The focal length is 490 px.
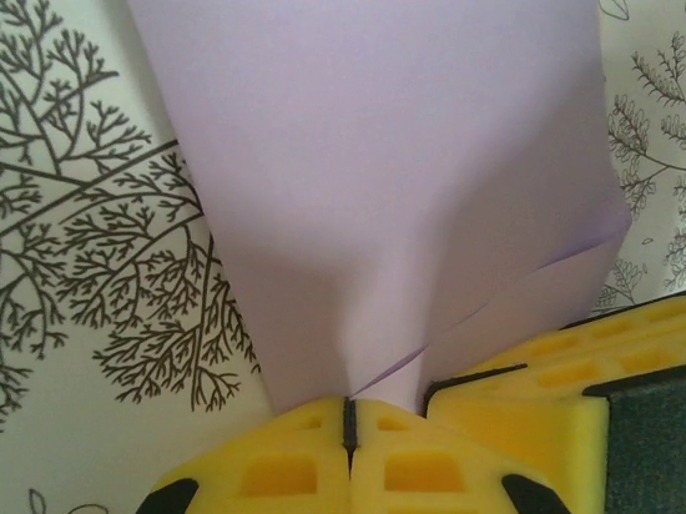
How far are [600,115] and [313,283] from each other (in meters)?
0.082

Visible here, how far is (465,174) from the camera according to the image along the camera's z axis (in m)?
0.099

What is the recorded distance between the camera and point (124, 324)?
0.073 m

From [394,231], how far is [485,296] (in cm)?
3.1

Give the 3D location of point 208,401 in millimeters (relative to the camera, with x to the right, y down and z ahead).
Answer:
(-23, 24, 82)

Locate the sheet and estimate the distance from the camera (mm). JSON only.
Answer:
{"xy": [373, 157], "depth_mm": 87}

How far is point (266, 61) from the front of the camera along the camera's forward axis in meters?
0.075

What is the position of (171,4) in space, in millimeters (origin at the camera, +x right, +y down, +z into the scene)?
(-24, -35, 67)

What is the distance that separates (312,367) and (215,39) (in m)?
0.058

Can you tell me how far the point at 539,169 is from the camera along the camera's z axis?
109 mm

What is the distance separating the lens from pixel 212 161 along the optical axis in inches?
2.91

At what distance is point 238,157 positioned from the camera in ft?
0.248

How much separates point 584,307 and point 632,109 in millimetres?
51

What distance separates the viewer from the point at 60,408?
7.1 cm

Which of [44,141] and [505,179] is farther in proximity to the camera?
[505,179]

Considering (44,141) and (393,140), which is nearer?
(44,141)

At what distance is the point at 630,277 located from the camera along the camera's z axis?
0.441ft

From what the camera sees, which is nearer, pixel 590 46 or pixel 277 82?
pixel 277 82
